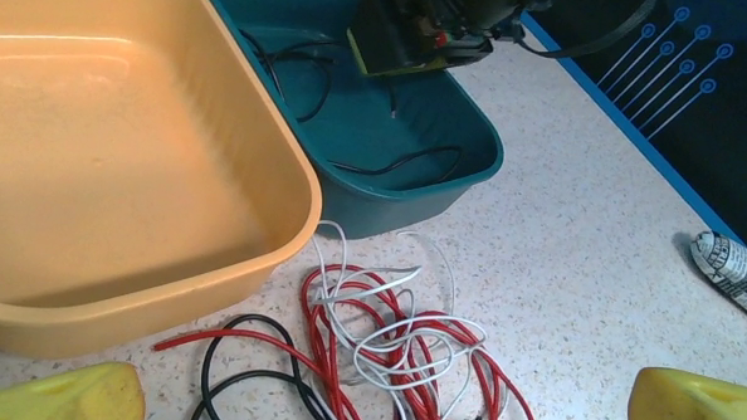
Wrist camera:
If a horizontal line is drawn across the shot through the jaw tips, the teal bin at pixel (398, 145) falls above it.
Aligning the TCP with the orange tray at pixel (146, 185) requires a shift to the left.
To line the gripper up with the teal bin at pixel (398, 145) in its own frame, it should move 0.01 m right and 0.06 m down.
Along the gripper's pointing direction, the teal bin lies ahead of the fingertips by 0.32 m.
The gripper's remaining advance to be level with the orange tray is 0.19 m.
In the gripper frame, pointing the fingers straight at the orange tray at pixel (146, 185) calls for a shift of 0.14 m left and 0.04 m down.
